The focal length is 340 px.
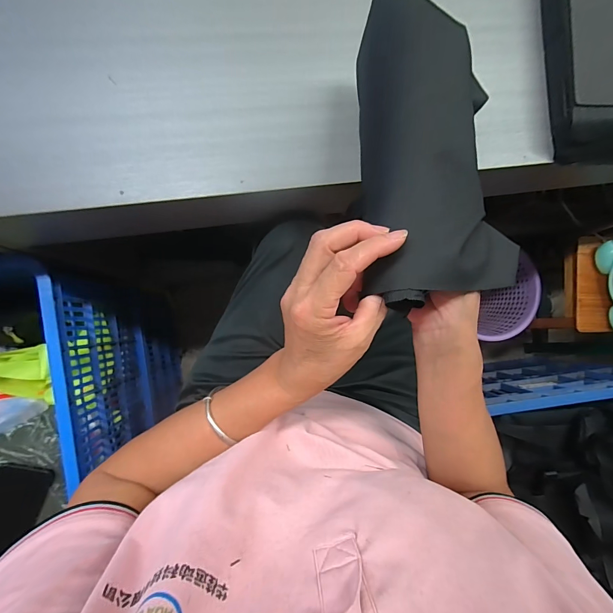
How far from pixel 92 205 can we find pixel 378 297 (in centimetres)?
34.0

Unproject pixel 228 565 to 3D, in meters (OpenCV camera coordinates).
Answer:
(-0.045, 0.153, 0.195)

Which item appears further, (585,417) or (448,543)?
(585,417)

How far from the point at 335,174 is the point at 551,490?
734 mm

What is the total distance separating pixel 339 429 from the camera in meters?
0.371

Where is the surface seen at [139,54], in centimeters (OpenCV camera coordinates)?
(-18.3, -27.7, 40.5)

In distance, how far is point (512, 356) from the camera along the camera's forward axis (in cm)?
115.2

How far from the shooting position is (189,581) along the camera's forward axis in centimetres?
17.5

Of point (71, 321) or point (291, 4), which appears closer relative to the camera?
point (291, 4)

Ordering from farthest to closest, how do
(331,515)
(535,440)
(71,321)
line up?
(535,440) → (71,321) → (331,515)

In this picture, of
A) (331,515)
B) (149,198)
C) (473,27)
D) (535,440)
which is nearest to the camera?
(331,515)

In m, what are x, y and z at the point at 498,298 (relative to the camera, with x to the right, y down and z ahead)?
(0.596, -0.021, 1.016)

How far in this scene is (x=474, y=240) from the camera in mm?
276

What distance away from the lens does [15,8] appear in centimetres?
38.8

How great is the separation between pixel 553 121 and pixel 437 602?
0.532m

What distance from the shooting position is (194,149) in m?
0.405

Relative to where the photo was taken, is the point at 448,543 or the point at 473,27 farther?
the point at 473,27

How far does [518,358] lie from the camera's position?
3.768 ft

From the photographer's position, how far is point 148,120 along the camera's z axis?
0.403 m

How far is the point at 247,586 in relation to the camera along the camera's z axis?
193 mm

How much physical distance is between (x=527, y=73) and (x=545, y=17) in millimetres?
68

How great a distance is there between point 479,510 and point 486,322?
85.6cm

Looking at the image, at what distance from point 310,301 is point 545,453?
0.708 meters
